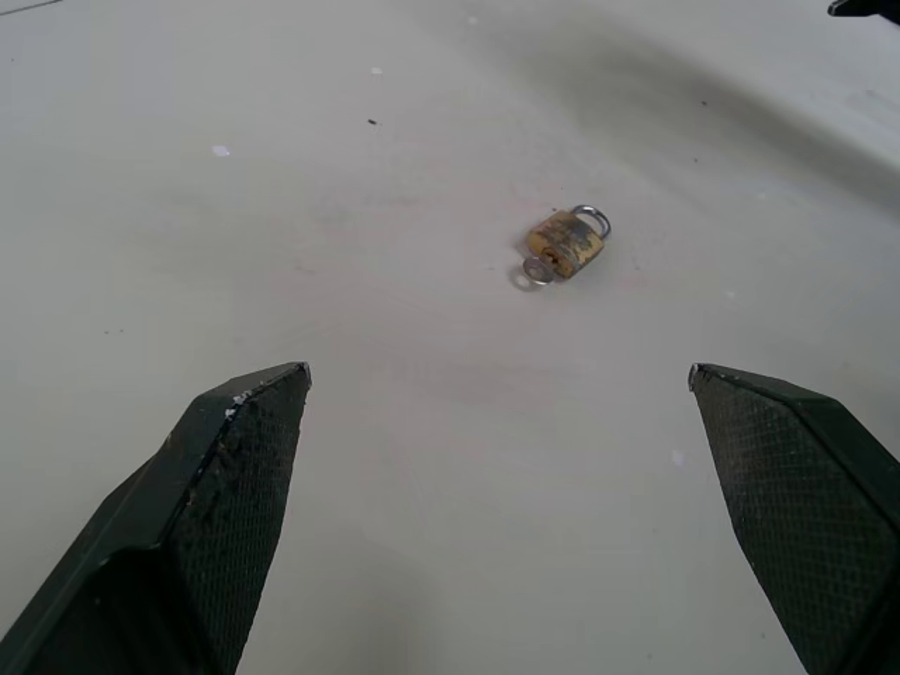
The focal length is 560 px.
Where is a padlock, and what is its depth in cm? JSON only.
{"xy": [564, 242], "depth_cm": 20.7}
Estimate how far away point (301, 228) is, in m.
0.188
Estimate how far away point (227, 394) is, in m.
0.076
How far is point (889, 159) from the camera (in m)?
0.356
